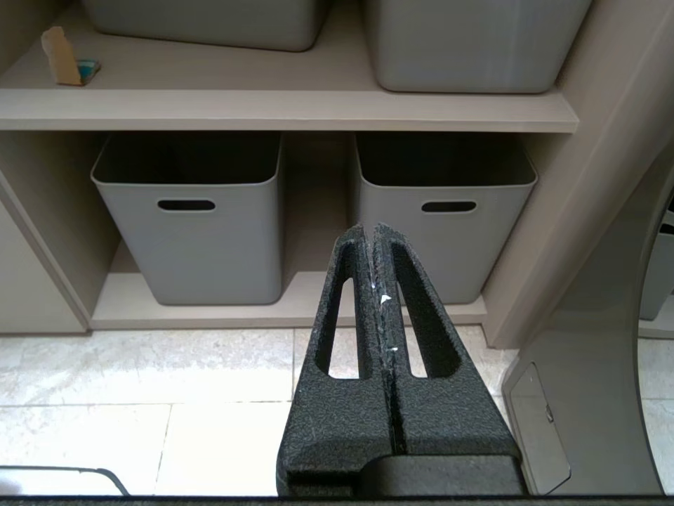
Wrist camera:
Find which of the open grey plastic tubs seen at (190, 210) and the pale tiled floor seen at (92, 393) lies farther from the camera. Answer in a sentence.
Answer: The pale tiled floor lies farther out.
Work out which of the spot at (45, 268) and the spot at (592, 326) is closer to the camera. Answer in a sentence.
Answer: The spot at (592, 326) is closest.
Range to the spot at (269, 185) (centimetres)? Tell me briefly.
Answer: About 61.3 centimetres from the camera.
